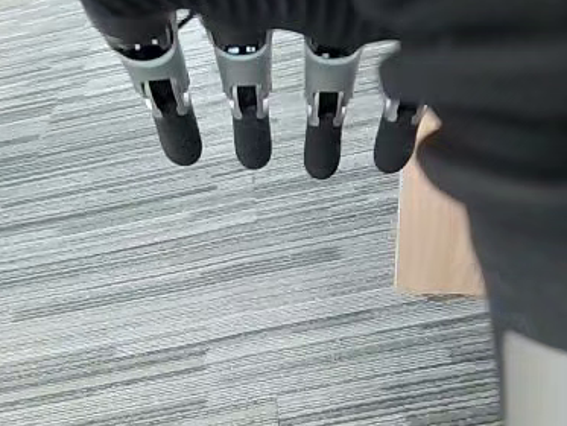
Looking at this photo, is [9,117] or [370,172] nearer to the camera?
[370,172]

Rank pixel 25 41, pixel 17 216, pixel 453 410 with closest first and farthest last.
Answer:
pixel 453 410 → pixel 17 216 → pixel 25 41

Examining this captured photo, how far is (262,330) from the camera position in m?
0.550

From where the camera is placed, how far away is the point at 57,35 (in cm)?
124.1

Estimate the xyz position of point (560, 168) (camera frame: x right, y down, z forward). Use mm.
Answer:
(31, -5, 56)

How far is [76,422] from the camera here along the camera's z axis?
50.0cm

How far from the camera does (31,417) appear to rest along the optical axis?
0.512 meters

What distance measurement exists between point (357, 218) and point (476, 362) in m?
0.256

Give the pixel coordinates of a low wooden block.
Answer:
(430, 230)

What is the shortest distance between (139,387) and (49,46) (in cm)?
100.1

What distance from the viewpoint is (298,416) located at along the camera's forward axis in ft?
1.537

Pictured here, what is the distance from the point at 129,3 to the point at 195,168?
747 mm

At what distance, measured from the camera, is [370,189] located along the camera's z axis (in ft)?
2.335

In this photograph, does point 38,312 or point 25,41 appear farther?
point 25,41

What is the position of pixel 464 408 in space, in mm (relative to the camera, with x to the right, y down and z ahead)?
(176, 191, 452)

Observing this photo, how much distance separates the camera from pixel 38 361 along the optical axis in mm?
567

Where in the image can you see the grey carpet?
(76, 376)

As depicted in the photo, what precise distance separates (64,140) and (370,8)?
970 mm

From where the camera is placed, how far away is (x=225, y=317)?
1.885 feet
